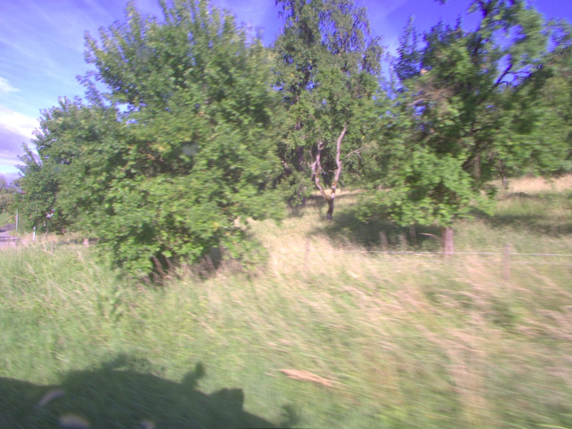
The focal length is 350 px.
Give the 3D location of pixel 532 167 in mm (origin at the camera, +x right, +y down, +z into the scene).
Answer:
(6088, -1117, 8909)

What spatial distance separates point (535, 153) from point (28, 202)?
20.5 meters

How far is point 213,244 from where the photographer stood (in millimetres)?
6906

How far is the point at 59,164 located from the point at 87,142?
47.2 ft

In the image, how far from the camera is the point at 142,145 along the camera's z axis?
776cm

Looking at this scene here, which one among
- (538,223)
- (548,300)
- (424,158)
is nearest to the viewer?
(548,300)

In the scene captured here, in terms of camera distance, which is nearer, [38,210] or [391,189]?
[391,189]

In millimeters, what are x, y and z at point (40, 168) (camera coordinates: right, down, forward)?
(-12524, -2272, 17588)

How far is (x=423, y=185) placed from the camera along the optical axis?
8925 millimetres

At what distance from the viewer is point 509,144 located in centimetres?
992

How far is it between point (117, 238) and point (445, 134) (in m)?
9.17

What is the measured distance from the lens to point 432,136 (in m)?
10.3

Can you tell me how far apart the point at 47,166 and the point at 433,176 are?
59.1 feet

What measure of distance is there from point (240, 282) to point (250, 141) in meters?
2.85

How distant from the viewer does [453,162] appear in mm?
9737

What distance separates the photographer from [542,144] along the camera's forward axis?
29.9ft

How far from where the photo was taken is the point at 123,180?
7.74 m

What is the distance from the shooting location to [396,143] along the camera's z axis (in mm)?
9646

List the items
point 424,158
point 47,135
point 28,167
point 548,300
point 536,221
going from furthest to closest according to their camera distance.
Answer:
point 47,135
point 28,167
point 536,221
point 424,158
point 548,300

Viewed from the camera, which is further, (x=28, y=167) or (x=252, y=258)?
(x=28, y=167)

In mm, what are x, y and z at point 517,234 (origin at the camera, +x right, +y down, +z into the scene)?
(7783, 647, 12043)

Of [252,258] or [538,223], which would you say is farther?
[538,223]

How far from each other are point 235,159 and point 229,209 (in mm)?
1069
